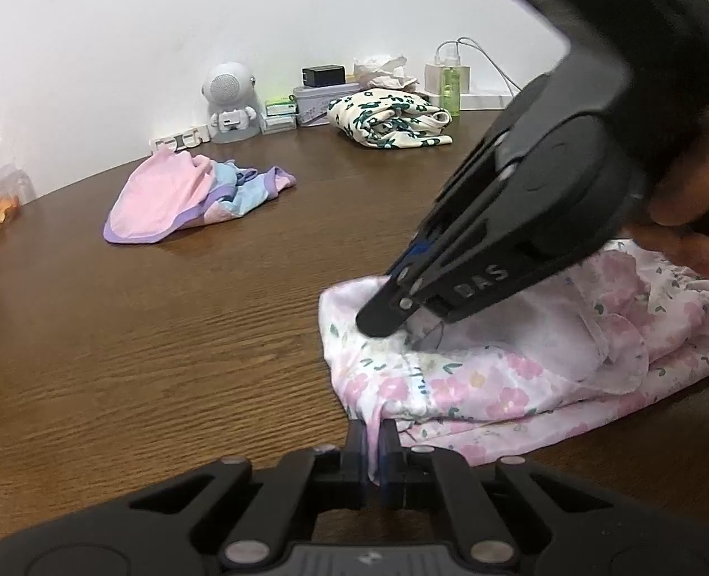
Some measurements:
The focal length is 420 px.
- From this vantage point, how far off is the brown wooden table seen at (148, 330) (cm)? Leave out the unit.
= 25.5
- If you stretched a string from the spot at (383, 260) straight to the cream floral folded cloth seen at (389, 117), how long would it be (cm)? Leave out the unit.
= 27.9
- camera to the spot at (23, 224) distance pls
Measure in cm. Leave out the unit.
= 49.4
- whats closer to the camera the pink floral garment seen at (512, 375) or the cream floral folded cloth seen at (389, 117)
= pink floral garment
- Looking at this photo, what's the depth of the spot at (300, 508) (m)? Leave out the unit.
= 0.076
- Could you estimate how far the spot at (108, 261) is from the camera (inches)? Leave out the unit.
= 13.5
